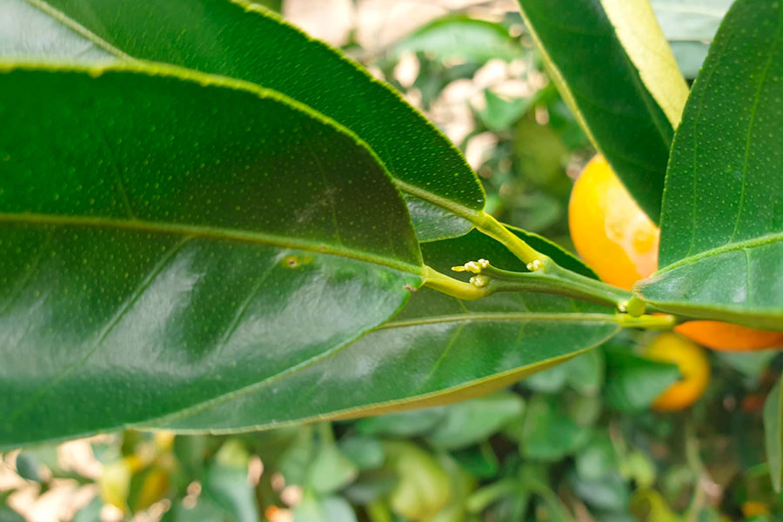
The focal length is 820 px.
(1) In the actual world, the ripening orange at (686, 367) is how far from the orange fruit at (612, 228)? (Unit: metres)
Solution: 0.19 metres
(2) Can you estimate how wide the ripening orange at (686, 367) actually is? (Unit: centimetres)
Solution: 3 centimetres
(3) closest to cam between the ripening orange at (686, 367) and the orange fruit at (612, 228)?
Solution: the orange fruit
